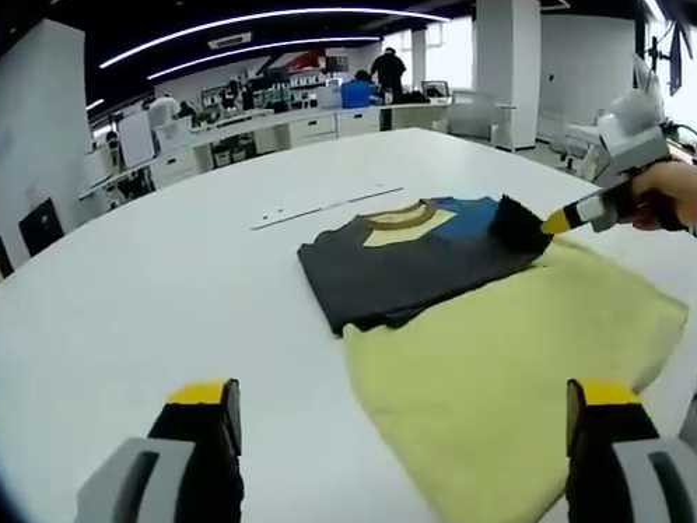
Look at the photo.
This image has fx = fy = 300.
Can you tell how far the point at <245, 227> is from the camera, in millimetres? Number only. 493
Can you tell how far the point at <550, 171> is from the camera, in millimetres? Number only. 606
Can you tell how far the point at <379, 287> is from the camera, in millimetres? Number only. 305
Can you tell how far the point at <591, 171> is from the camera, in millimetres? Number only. 1689
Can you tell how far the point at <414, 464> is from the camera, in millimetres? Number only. 158
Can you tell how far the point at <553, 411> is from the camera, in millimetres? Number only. 158
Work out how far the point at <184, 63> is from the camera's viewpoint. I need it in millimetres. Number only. 4565
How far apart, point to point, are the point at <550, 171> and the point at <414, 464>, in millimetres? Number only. 752
